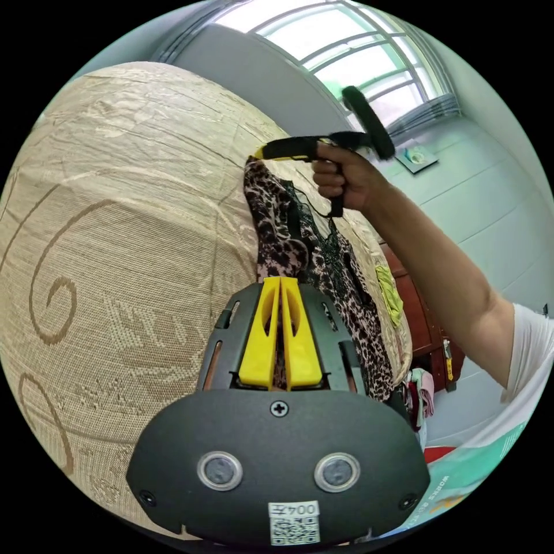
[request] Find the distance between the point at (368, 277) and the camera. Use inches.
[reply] Maybe 32.8 inches.
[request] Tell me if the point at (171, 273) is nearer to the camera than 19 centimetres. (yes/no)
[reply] yes
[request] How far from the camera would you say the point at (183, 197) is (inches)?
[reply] I'd say 6.8 inches.
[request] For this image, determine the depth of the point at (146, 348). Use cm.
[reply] Looks like 9.8 centimetres.
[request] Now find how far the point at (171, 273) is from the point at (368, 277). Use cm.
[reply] Roughly 91.5 centimetres.
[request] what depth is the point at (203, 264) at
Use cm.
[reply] Looks like 16.4 centimetres.
